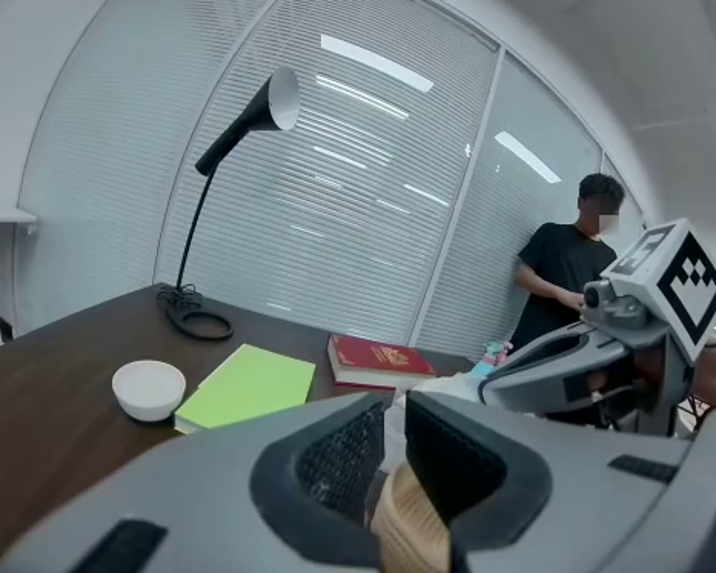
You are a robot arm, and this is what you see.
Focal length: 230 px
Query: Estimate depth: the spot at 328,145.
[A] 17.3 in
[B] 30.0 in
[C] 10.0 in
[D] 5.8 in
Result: B
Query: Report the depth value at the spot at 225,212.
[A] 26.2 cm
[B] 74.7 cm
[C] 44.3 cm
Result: B
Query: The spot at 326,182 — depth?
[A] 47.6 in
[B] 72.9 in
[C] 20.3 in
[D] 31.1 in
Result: D
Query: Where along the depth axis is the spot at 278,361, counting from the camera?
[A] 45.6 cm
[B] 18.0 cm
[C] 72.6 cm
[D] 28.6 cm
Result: A
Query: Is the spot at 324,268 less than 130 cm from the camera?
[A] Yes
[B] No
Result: A
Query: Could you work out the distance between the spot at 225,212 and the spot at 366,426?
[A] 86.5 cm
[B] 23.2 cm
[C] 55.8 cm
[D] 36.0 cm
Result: A
